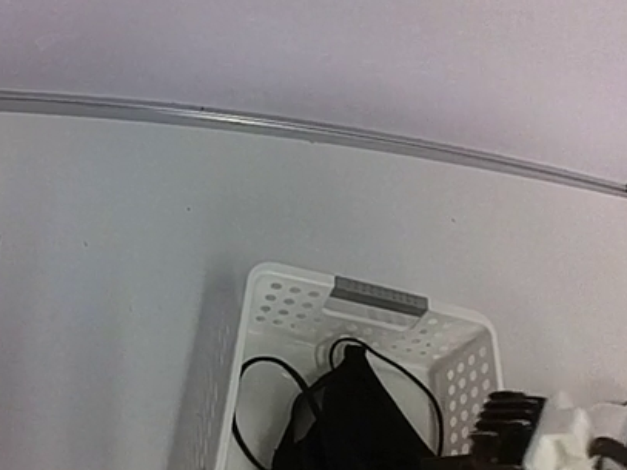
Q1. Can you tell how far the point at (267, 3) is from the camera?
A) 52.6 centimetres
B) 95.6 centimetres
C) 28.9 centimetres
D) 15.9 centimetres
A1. A)

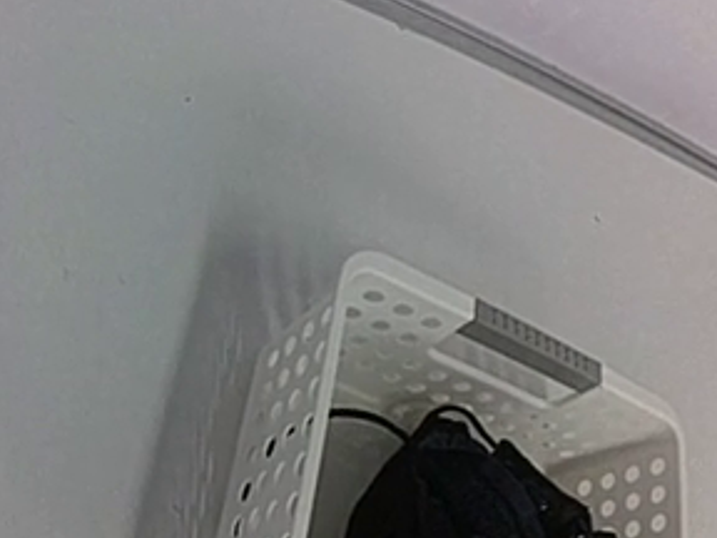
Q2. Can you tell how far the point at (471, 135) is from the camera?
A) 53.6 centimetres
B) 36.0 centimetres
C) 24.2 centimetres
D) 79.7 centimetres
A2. A)

